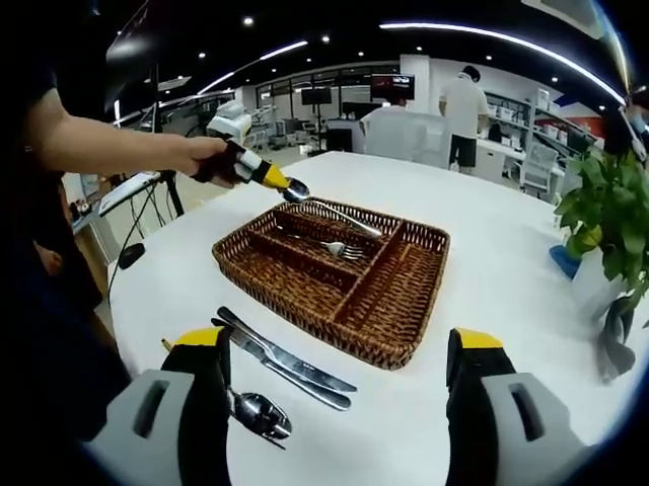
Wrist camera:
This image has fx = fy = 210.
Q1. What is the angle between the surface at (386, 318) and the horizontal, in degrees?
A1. 1

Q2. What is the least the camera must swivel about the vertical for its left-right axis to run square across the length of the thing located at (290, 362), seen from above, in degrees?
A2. 54

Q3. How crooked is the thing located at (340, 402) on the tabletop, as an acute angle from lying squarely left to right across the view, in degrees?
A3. 32

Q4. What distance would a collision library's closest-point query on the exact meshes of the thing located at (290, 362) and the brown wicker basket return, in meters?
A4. 0.031

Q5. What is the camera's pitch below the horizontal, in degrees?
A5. 35

